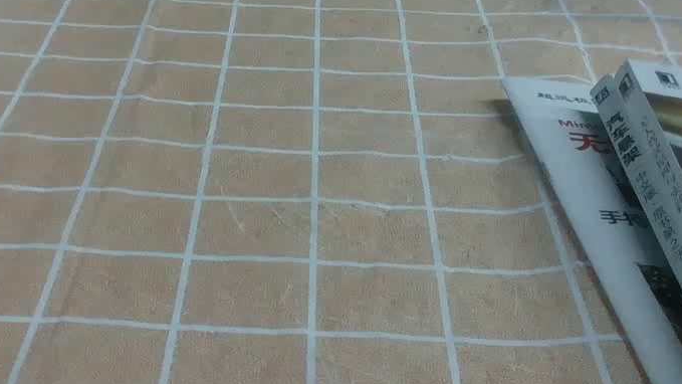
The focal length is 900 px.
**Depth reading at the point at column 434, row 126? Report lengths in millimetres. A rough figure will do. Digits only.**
488

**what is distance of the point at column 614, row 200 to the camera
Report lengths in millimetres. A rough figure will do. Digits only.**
430

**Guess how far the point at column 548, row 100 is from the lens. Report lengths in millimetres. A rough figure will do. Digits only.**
502

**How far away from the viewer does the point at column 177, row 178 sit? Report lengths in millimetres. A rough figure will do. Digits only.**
440

